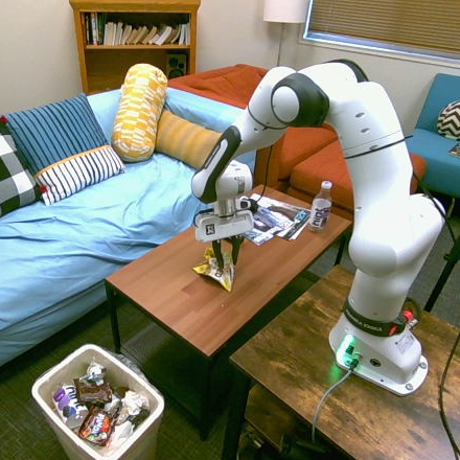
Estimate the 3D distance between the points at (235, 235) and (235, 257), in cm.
7.3
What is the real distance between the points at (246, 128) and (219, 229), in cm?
37.6
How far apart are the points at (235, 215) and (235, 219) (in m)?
0.01
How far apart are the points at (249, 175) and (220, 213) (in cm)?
15.7
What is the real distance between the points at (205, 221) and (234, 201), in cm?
10.8
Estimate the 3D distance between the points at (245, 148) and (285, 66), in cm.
20.3
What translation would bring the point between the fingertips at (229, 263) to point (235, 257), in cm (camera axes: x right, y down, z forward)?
2.1, -2.0, 0.5
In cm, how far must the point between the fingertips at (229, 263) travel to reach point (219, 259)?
4.4
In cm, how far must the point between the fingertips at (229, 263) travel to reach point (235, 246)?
6.1
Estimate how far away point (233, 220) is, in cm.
129.2
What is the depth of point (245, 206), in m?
1.28
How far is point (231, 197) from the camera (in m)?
1.16
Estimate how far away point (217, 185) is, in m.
1.11
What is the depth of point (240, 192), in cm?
116.2
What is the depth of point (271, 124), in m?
0.94
